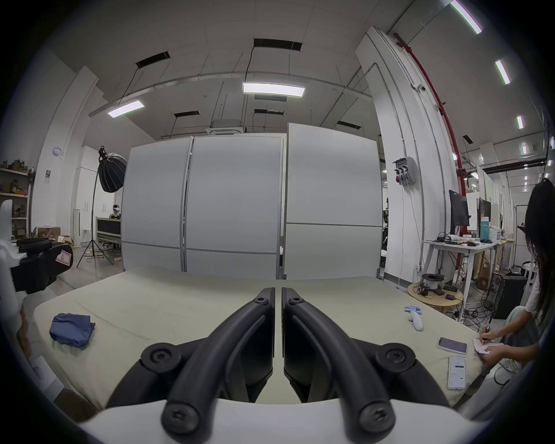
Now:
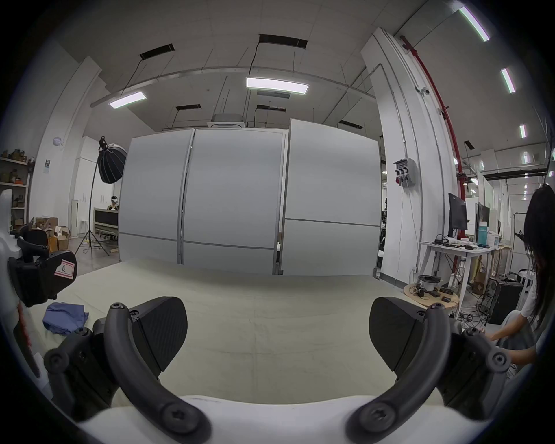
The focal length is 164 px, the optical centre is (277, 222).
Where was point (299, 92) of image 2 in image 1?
[296, 94]
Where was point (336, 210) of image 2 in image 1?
[338, 213]
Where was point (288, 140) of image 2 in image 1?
[287, 143]
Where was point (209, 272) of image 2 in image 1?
[213, 279]
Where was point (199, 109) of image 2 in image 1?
[198, 116]
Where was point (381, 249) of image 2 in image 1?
[384, 248]
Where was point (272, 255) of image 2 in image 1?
[275, 259]
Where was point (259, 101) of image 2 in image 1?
[256, 106]
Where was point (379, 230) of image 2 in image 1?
[381, 230]
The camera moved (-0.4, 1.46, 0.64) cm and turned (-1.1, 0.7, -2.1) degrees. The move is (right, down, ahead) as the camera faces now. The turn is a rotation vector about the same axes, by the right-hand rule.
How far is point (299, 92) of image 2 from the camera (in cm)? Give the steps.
Same point in image 1: (296, 94)
Lens distortion: too large to triangulate
Depth by eye ≈ 265.2 cm
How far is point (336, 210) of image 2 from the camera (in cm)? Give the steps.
Same point in image 1: (338, 213)
Lens distortion: small
Corrected for the turn = (338, 213) rotated by (1.1, -0.7, 2.1) degrees = (336, 212)
Shift in y = 212 − 210 = 2 px, too small to triangulate
Depth by eye ≈ 166.0 cm
